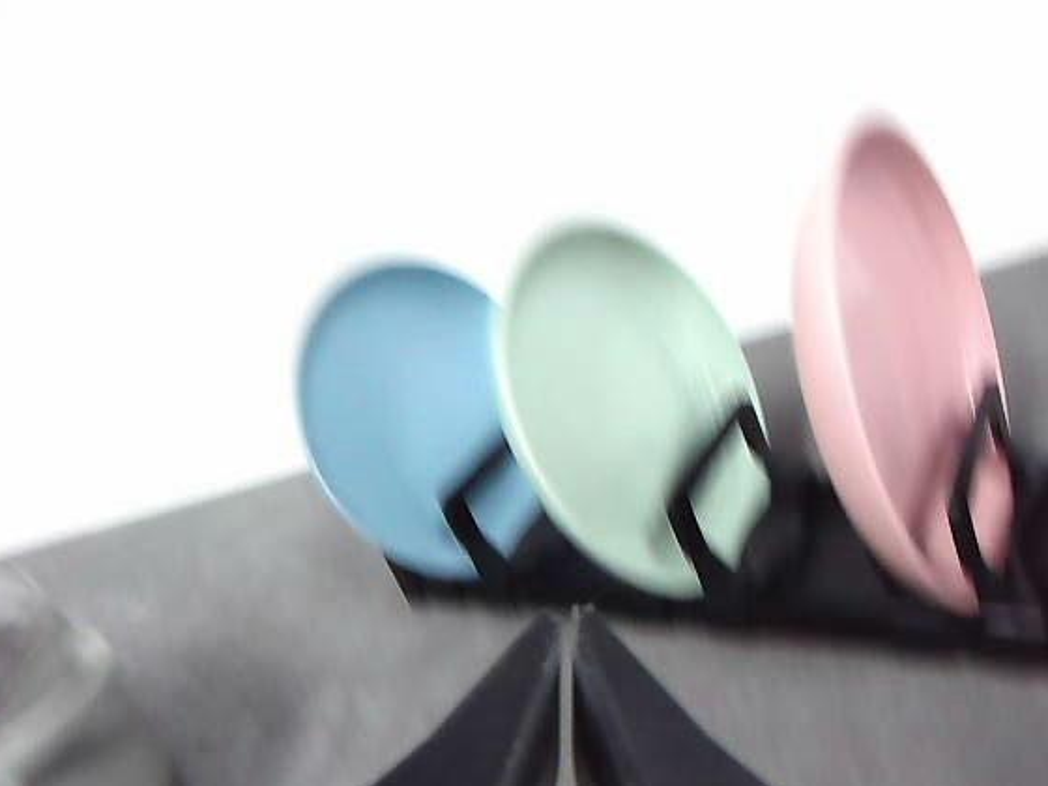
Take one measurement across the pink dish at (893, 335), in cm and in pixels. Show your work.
True span ≈ 19.1 cm
Opposite edges: (852, 134), (947, 608)
Span in the image = √((947 − 852)² + (608 − 134)²) = 483 px
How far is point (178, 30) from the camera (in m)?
0.68
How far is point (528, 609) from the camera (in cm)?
49.6
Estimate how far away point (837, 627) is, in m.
0.38
